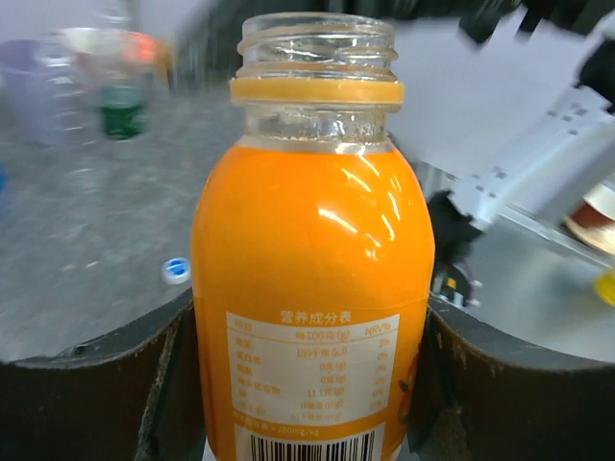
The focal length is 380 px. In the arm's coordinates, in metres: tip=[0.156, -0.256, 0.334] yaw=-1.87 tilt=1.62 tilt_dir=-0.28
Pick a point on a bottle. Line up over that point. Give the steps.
Bottle: at (312, 237)
Spot straight below the gripper: (309, 278)
Offset right in the image: about -0.015 m
Offset up in the image: about -0.038 m, after correcting for the viewing angle (in raw pixels, the point is above the landing spot)
Image right, in the arm's axes = (cos(yaw), sin(yaw)) = (cos(-1.87), sin(-1.87)) = (-0.295, -0.956)
Image up, in the arm's axes = (-sin(yaw), cos(yaw)) = (0.956, -0.295)
Move = offset right * image right + offset up * image up = -0.015 * (-0.295, -0.956) + (-0.038) * (0.956, -0.295) = (-0.032, 0.026) m
New position = tip + move = (0.156, -0.256) + (-0.032, 0.026) = (0.124, -0.230) m
Distance to move = sqrt((-0.032)^2 + 0.026^2) = 0.041 m
Lined up to begin with (within 0.02 m)? 0.041 >= 0.02, so no
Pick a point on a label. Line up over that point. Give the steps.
Label: at (295, 375)
Spot straight below the gripper: (309, 278)
Offset right in the image: about -0.013 m
Offset up in the image: about -0.056 m
Image right, in the arm's axes = (cos(yaw), sin(yaw)) = (cos(-1.87), sin(-1.87)) = (-0.295, -0.956)
Image up, in the arm's axes = (-sin(yaw), cos(yaw)) = (0.956, -0.295)
Move = offset right * image right + offset up * image up = -0.013 * (-0.295, -0.956) + (-0.056) * (0.956, -0.295) = (-0.050, 0.029) m
New position = tip + move = (0.156, -0.256) + (-0.050, 0.029) = (0.106, -0.227) m
Distance to move = sqrt((-0.050)^2 + 0.029^2) = 0.058 m
Lined up to begin with (within 0.02 m)? 0.058 >= 0.02, so no
